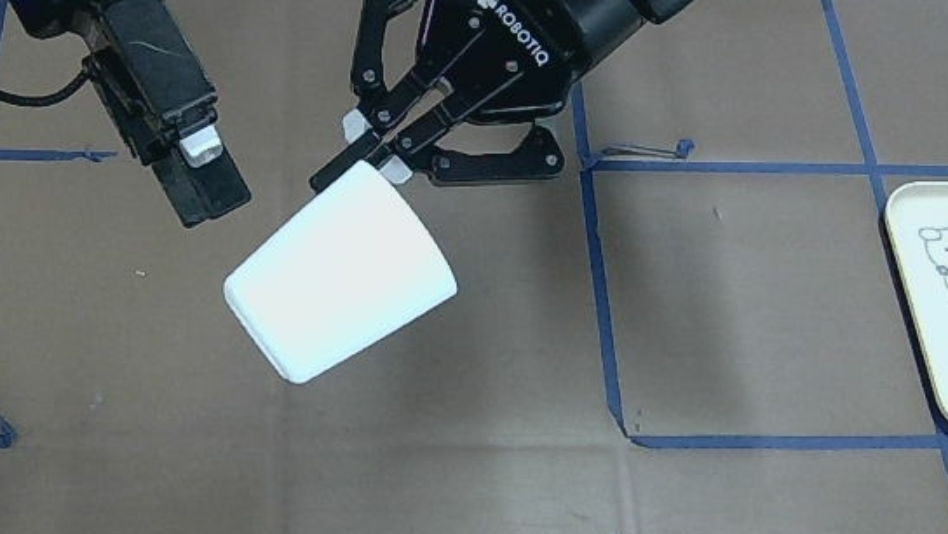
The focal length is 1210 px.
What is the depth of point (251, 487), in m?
0.84
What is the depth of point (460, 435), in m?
0.86
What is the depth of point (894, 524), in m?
0.84
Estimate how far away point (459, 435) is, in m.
0.86
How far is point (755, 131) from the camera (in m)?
1.01
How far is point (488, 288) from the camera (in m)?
0.92
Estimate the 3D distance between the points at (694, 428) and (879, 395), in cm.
14.6
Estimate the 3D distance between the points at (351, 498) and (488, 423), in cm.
11.2
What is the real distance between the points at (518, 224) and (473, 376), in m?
0.14
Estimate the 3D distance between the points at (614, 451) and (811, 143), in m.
0.33
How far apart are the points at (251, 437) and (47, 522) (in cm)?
14.8
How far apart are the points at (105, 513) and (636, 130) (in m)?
0.52
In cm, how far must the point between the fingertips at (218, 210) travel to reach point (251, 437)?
30.0
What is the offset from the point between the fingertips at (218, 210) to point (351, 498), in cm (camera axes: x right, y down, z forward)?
5.9, 18.8, 24.2
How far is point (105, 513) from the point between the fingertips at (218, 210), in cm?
32.1
